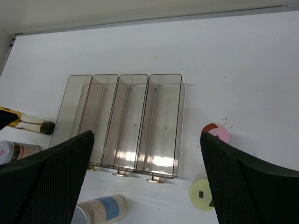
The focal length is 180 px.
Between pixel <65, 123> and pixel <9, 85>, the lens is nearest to pixel <65, 123>.
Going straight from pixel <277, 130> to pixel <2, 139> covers 78 cm.
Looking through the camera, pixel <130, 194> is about 43 cm away.
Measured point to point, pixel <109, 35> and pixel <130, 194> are 48 cm apart.
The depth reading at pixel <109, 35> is 60 cm.
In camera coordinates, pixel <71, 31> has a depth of 66 cm.
